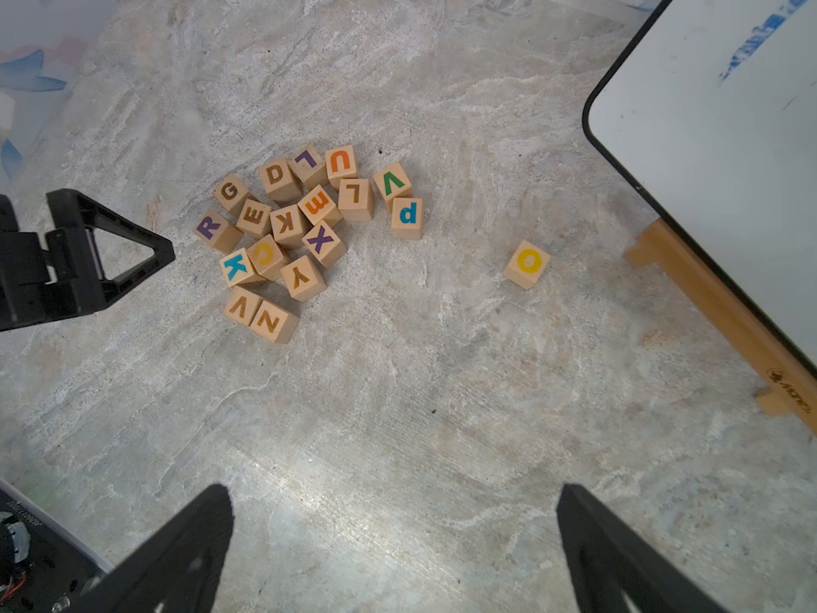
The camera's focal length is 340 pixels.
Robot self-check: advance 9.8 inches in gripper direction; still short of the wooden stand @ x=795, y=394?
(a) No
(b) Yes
(a)
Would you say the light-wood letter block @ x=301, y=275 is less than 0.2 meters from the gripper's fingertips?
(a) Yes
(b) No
(b)
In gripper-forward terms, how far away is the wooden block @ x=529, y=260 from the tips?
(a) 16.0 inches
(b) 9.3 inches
(b)
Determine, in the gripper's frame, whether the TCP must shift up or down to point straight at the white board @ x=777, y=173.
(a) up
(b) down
(a)
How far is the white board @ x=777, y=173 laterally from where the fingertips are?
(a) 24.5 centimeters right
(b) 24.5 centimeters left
(a)
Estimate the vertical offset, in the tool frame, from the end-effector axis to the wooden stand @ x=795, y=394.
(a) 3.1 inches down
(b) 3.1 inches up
(a)
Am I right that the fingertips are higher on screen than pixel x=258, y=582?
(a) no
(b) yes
(b)
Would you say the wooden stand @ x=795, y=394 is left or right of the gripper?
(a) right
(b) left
(a)
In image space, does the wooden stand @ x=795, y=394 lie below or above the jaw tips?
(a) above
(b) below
(a)
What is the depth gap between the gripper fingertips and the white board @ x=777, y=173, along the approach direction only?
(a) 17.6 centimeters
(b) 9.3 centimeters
(a)
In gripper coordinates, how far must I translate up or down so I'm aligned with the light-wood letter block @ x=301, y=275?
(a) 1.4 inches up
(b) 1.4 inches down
(b)
